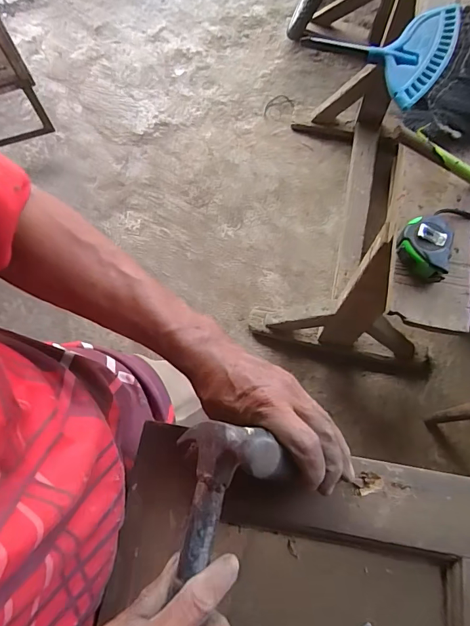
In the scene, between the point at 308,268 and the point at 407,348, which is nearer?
the point at 407,348

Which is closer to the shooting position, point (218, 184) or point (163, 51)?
point (218, 184)

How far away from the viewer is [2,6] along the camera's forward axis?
1814 mm

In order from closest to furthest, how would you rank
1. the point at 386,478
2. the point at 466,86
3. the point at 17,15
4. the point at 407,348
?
the point at 386,478 < the point at 466,86 < the point at 407,348 < the point at 17,15

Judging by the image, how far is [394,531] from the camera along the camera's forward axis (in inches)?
14.22

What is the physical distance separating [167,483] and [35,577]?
136mm

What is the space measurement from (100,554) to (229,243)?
47.44 inches

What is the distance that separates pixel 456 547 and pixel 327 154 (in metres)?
1.485

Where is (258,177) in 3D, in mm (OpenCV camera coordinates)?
(86, -498, 1499)

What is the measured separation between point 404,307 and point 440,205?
17.8cm

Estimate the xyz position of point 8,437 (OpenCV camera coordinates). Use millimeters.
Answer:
(-140, 77, 253)

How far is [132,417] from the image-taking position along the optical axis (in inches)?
18.03

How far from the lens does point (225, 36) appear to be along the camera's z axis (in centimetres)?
174.6

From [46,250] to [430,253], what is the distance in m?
0.459

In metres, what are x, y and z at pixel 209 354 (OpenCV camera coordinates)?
(-0.023, 0.036, 0.361)

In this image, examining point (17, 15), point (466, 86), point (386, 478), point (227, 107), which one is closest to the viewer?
point (386, 478)

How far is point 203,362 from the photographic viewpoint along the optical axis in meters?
0.360

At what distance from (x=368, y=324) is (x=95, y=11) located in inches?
73.37

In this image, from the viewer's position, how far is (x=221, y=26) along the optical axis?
177.2 cm

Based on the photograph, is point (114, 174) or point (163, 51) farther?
point (163, 51)

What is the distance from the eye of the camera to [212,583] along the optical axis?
266 millimetres

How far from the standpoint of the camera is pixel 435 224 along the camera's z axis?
54.6cm

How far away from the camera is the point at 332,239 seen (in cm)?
143.6
